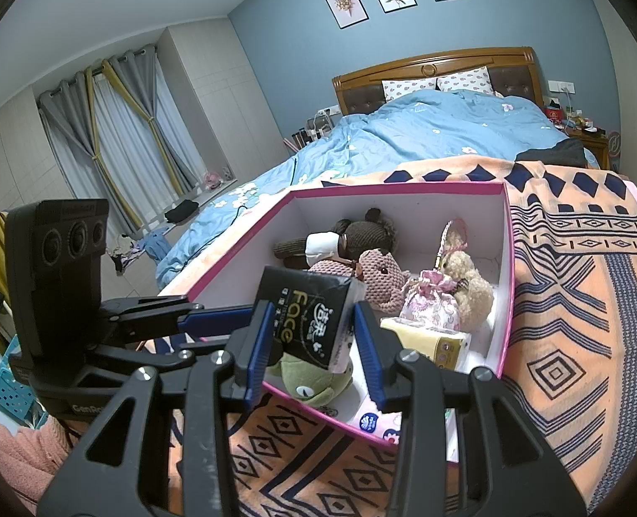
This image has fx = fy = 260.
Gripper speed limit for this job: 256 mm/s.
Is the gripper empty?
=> No, it's holding something.
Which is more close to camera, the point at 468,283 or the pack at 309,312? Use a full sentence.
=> In the depth comparison of the point at 468,283 and the pack at 309,312, the closer one is the pack.
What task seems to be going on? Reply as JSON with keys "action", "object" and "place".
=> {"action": "picking up or placing", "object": "small black package", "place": "open box of toys"}
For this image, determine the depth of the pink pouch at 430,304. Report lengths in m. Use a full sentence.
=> The distance between the lens and the pink pouch at 430,304 is 0.210 m.
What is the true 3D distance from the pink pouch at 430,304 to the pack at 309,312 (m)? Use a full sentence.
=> In the real scene, the pink pouch at 430,304 and the pack at 309,312 are separated by 0.134 m, point to point.
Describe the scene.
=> A black gripper with blue pads holds a small dark package over an open box of soft toys and small items. The box sits on a patterned blanket in a bedroom. Behind it are a bed with blue bedding, a blue wall and a curtained window.
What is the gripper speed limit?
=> 256 mm/s
